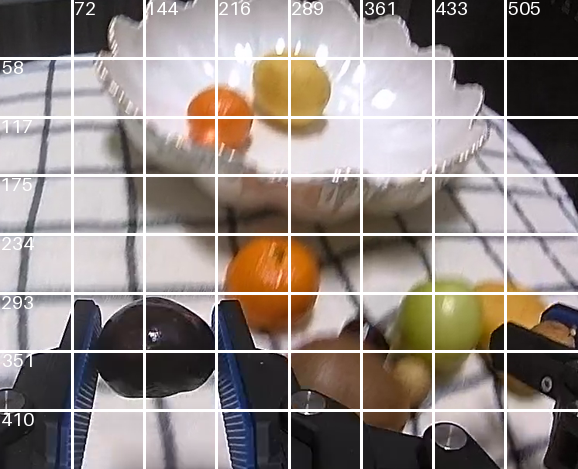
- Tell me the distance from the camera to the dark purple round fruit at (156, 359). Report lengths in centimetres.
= 10.2
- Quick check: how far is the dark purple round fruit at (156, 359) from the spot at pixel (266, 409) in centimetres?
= 3.5
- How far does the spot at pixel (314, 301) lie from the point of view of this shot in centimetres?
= 24.8
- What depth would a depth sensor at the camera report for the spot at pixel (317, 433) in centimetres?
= 7.3
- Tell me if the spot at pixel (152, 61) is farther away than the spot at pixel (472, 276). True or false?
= true
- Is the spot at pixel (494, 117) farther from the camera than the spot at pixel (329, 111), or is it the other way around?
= spot at pixel (494, 117)
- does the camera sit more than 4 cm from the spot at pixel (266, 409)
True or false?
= true
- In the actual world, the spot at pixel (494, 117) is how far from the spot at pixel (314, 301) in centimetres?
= 34.3
